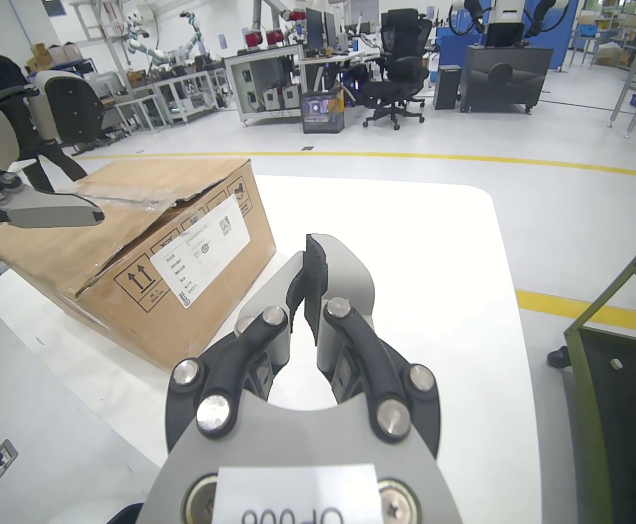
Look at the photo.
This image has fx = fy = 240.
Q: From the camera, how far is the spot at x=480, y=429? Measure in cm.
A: 20.3 cm
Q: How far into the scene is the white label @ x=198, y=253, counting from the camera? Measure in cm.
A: 26.7 cm
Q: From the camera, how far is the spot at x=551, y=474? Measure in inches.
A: 22.2 in
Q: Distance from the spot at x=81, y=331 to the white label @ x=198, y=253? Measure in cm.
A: 26.6 cm
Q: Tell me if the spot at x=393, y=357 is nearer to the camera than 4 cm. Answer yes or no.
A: No
